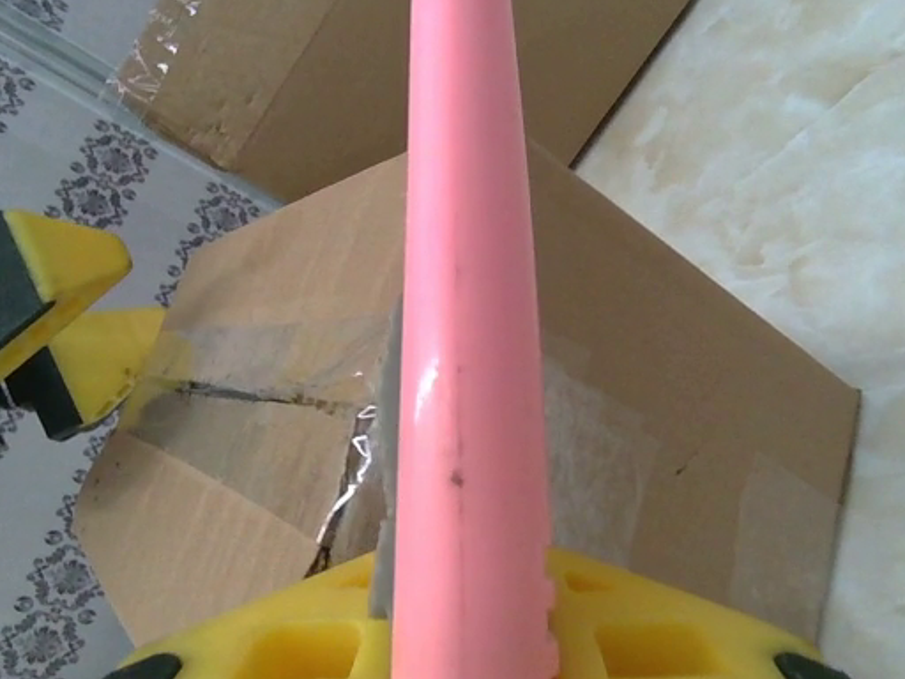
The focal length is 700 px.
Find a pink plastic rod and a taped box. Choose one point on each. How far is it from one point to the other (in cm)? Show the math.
Pink plastic rod: pixel (471, 642), depth: about 5.2 cm
Taped box: pixel (699, 435), depth: about 17.8 cm
Difference in the image plane: about 5.8 cm
Depth difference = 17.8 - 5.2 = 12.6 cm
Distance = sqrt(difference in the image plane^2 + depth difference^2) = sqrt(5.8^2 + 12.6^2) = 13.9 cm
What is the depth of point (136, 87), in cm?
33.6
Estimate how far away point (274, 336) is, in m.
0.181
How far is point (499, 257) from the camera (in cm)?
6.3
